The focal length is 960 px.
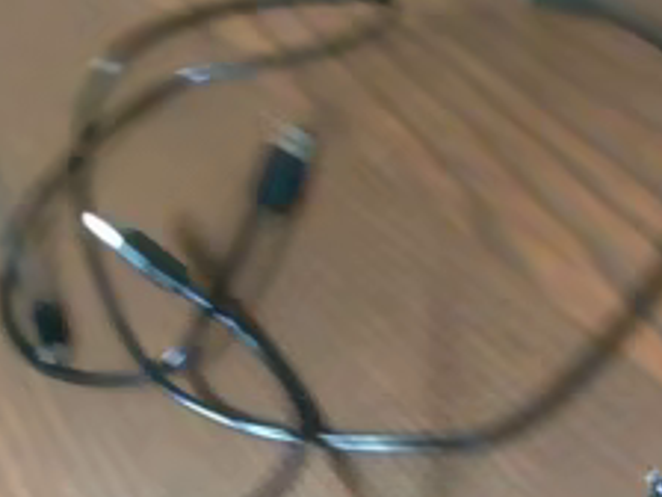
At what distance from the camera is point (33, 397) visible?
35.6 centimetres

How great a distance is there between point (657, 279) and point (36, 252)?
0.794 feet

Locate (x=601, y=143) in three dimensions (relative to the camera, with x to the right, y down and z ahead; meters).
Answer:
(0.084, -0.033, 0.311)

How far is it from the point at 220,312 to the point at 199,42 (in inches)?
5.33

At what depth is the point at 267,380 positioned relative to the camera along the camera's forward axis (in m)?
0.319

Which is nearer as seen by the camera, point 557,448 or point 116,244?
point 557,448

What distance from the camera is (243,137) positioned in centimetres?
37.6

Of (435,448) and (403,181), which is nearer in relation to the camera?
(435,448)

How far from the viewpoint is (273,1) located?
1.334ft

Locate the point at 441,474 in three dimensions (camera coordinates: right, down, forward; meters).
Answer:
(0.031, 0.065, 0.280)

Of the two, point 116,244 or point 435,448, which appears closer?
point 435,448

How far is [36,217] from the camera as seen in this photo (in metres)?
0.403

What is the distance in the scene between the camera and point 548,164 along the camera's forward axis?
31.6cm

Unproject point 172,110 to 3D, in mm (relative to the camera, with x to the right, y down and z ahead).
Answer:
(-67, -58, 400)

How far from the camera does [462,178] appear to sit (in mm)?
326

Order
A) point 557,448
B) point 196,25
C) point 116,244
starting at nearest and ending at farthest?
point 557,448, point 116,244, point 196,25

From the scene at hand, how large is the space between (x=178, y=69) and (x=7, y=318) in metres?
0.128

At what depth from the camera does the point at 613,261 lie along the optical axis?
0.291m

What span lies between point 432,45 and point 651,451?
16.9 centimetres

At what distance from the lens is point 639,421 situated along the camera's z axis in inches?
10.48

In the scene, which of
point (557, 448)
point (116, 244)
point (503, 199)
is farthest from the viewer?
point (116, 244)

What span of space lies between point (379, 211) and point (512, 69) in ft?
0.222
